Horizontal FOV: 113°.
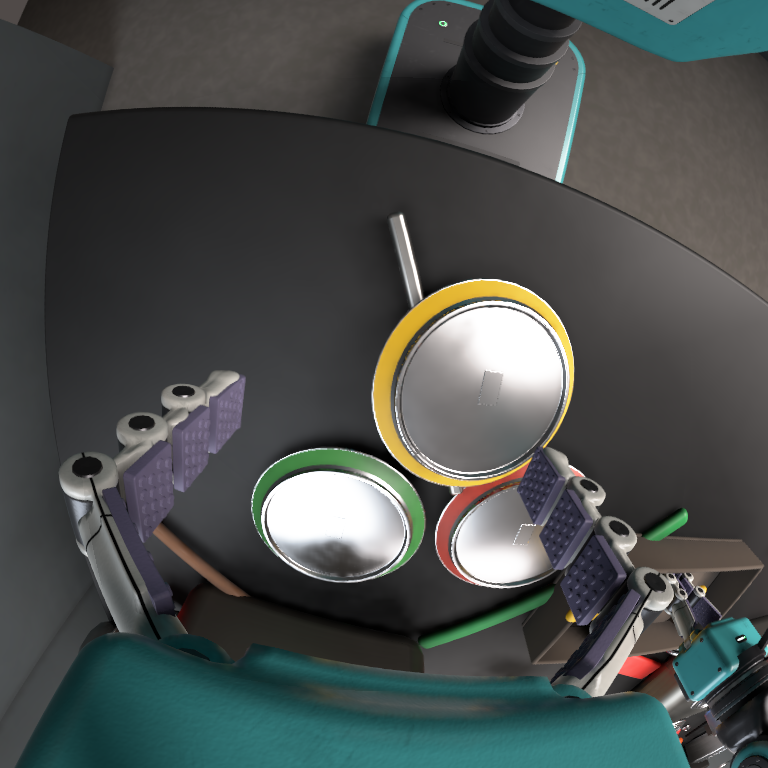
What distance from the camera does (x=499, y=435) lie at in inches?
10.55

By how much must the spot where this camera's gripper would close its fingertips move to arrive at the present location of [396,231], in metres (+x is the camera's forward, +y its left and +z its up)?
(0.089, -0.006, 0.118)

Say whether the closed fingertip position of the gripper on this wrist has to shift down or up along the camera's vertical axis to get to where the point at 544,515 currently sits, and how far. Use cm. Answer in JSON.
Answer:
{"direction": "down", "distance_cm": 2.8}

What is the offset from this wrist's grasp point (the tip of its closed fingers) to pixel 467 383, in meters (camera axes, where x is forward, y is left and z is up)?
(0.104, -0.053, 0.021)

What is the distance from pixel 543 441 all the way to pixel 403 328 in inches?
5.32

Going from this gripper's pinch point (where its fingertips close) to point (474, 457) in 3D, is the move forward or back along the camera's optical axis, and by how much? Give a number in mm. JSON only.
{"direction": "forward", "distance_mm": 122}

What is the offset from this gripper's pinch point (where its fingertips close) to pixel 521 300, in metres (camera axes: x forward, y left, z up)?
(0.096, -0.089, 0.076)

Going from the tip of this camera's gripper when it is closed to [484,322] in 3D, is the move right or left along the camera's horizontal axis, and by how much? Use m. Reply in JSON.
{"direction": "right", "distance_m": 0.062}

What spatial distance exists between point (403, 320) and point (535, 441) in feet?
0.441

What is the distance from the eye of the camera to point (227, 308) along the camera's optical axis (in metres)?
0.274

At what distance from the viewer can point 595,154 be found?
91.9cm

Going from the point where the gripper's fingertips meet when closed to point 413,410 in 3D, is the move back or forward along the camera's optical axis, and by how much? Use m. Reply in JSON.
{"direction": "forward", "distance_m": 0.104}

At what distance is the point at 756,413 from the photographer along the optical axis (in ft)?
0.942

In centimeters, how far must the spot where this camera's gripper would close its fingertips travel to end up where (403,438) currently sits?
10.8

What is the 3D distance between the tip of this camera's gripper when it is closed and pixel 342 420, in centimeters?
15.8

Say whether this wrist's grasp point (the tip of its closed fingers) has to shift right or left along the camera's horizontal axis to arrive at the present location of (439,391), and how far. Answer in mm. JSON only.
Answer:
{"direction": "right", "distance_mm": 34}

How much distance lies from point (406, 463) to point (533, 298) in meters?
0.145

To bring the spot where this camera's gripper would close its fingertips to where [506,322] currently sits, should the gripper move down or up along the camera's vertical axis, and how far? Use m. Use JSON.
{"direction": "up", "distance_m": 0.061}

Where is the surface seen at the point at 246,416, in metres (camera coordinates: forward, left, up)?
(0.304, 0.112, -0.026)

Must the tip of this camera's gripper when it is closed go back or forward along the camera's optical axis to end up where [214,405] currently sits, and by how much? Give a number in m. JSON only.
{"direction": "back", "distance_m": 0.029}
